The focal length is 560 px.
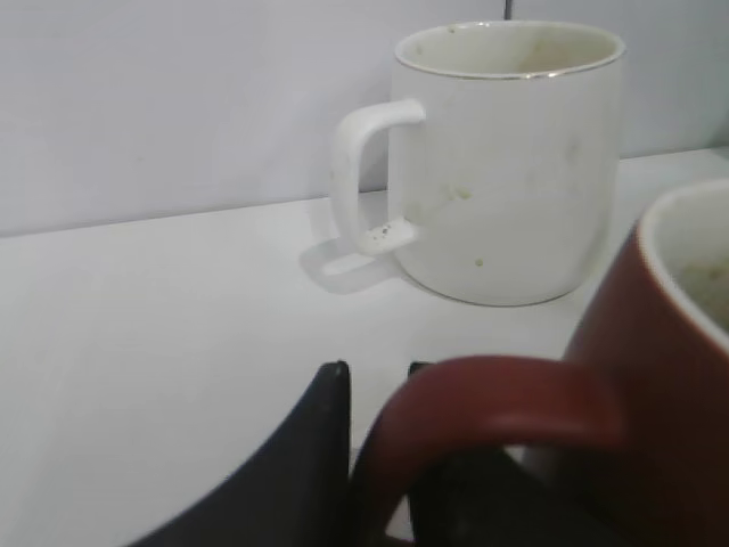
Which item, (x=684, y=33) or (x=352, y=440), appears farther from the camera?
(x=684, y=33)

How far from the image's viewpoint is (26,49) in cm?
23.8

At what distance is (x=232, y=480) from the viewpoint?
0.246 ft

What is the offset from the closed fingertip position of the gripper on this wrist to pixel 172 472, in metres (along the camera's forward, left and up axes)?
(0.038, 0.056, -0.025)

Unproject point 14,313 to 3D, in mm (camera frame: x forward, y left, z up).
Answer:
(223, 138, -23)

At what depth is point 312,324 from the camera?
0.683 ft

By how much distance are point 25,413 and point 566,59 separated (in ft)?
0.75

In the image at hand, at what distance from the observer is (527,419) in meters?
0.07

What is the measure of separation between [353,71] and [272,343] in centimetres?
13.9

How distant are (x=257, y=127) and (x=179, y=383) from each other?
136 mm

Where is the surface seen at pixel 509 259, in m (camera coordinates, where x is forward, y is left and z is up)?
(0.200, -0.052, -0.002)

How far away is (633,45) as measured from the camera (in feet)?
0.93

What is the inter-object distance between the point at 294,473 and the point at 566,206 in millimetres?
149

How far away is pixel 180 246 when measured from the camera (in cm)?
26.0

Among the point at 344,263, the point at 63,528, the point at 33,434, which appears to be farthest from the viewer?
the point at 344,263

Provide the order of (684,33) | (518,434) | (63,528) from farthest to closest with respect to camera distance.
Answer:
(684,33) > (63,528) > (518,434)

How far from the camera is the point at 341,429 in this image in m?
0.09

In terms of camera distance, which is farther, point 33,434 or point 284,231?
point 284,231

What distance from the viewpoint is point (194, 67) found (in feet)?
0.83

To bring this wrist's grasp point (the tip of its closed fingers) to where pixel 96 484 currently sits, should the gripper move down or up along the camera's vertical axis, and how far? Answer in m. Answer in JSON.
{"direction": "down", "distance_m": 0.028}

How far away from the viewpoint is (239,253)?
0.25 metres

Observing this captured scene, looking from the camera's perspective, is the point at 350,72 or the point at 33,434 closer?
the point at 33,434

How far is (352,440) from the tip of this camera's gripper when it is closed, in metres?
0.05

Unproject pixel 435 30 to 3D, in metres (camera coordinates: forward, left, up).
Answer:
(0.228, -0.029, 0.091)

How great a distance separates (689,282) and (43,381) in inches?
7.59

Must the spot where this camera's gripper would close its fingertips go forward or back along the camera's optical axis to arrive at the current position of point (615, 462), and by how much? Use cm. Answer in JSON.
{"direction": "back", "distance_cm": 5.2}

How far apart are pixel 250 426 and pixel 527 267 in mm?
109
